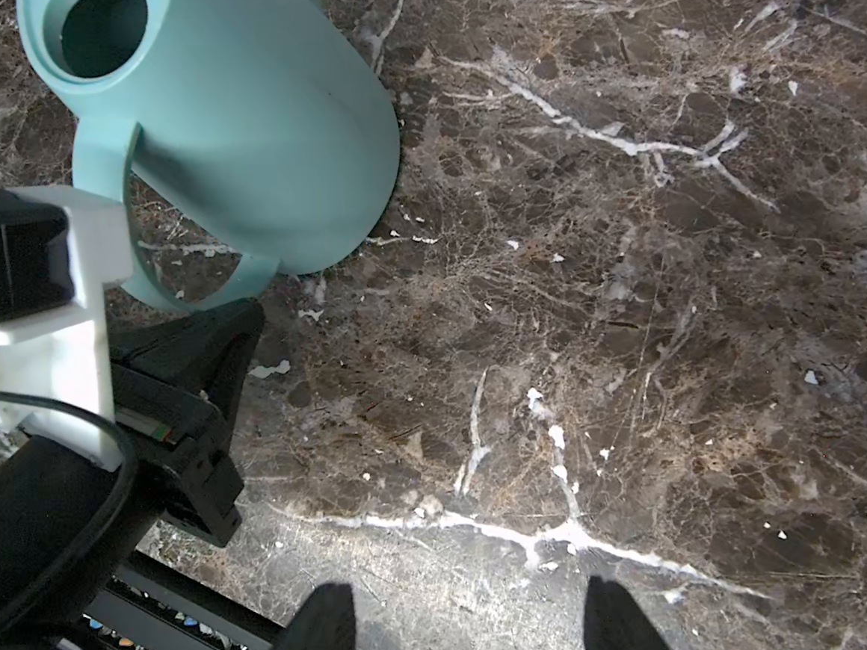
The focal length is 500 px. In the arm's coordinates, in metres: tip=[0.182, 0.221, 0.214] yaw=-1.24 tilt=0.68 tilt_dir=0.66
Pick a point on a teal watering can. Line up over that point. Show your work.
Teal watering can: pixel (222, 94)
Where the gripper would land: (553, 472)
Error right in the image ~ -0.124 m
Error up in the image ~ 0.156 m
Image right, in the arm's axes = (cos(yaw), sin(yaw)) = (cos(-1.24), sin(-1.24)) = (0.325, -0.946)
Image up, in the arm's axes = (-sin(yaw), cos(yaw)) = (0.946, 0.325)
Move = error right * image right + error up * image up = -0.124 * (0.325, -0.946) + 0.156 * (0.946, 0.325) = (0.107, 0.168) m
New position = tip + move = (0.182, 0.221) + (0.107, 0.168) = (0.289, 0.389) m
Length of the move = sqrt(0.107**2 + 0.168**2) = 0.199 m
Already lined up (within 0.02 m)? 0.199 >= 0.02, so no
